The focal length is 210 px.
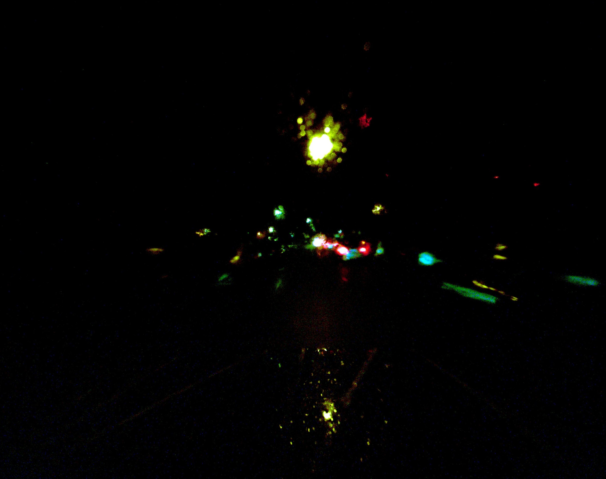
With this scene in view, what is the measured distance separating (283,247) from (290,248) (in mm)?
12410

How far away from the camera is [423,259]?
9833mm

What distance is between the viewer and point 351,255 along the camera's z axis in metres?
12.8

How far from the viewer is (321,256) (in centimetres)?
1879

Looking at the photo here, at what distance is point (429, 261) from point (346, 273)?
382 cm

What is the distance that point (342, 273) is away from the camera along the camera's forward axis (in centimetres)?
964

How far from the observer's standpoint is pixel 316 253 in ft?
71.4

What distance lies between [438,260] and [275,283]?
7.44 m

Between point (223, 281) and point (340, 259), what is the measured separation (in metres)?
10.9

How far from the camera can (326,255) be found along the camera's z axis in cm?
1951

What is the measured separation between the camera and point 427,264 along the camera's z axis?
983cm

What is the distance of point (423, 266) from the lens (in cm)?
1017

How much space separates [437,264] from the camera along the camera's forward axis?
31.9 ft

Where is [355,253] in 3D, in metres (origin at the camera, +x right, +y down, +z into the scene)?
(3.11, 0.68, 12.88)

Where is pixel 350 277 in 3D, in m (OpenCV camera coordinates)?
(1.88, 1.43, 8.71)

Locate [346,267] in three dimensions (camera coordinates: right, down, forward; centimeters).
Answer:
(224, 137, 1119)
